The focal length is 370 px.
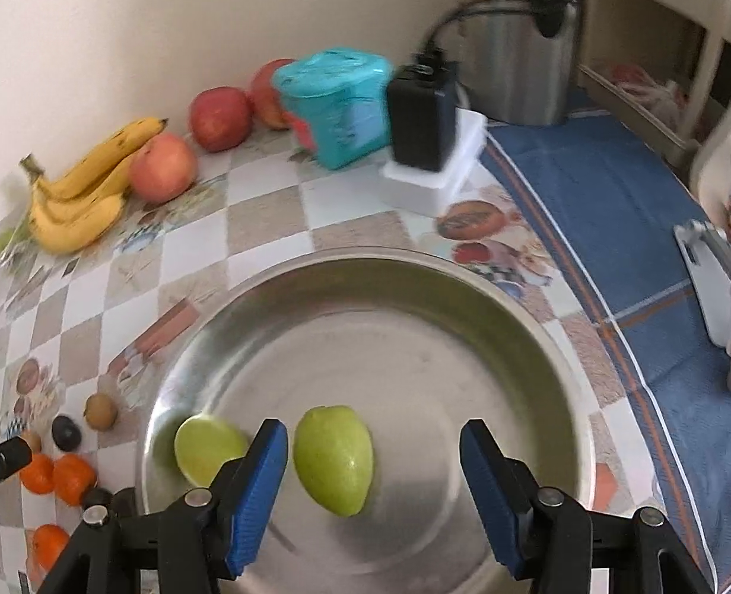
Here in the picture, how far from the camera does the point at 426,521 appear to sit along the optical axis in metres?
0.15

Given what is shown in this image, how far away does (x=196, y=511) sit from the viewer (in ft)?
0.21

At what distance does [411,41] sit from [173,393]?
458mm

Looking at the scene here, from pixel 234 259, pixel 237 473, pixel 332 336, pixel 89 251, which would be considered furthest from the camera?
pixel 89 251

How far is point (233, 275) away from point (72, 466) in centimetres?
18.2

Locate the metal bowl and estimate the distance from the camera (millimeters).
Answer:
(432, 305), 200 millimeters

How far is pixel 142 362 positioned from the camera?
22.8 centimetres

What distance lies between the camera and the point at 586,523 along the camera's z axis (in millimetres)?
56

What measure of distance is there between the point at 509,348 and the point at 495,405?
3.1cm

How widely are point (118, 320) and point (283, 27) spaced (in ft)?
1.17

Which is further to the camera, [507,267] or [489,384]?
[507,267]

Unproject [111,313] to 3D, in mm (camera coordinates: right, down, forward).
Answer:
(-219, 9, 258)

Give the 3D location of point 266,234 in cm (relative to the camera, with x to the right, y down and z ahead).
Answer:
(-7.5, -4.8, 26.8)

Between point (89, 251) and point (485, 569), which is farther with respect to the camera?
point (89, 251)

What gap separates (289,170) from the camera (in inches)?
12.17

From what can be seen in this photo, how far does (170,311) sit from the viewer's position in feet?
0.81

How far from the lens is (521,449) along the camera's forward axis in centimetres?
16.0

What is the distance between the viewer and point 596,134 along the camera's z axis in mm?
295
